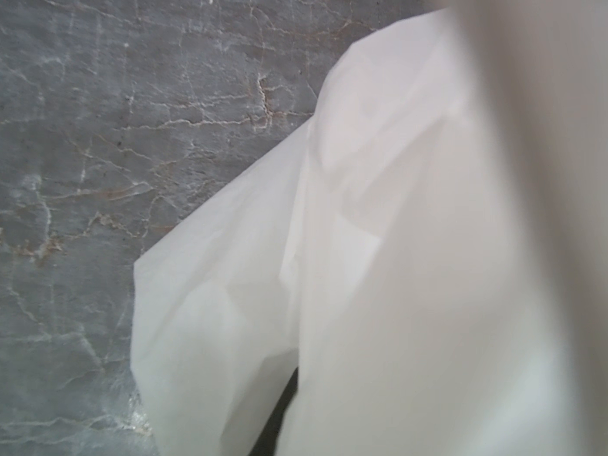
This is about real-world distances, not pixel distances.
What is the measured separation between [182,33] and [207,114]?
0.032 m

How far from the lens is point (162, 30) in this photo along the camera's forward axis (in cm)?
12.2

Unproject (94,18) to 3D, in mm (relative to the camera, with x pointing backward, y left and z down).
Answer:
(-120, 78, -74)

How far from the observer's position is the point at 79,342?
4.54 inches

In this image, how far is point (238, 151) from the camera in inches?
4.83

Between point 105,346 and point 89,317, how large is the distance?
1.1 cm

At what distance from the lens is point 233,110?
0.123m

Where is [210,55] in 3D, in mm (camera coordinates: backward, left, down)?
(-124, 37, -66)

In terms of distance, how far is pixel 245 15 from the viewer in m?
0.125

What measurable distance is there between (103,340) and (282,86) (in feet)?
0.370

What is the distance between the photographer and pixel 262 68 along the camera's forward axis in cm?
12.5

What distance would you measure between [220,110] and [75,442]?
0.122m

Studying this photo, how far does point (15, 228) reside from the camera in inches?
4.54

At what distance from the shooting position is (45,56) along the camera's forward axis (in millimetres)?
118

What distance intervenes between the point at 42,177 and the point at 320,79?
0.357 ft

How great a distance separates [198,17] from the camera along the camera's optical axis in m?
0.124

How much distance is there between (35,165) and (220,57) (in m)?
0.075

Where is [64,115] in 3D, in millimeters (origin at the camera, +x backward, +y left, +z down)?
(-118, 86, -38)
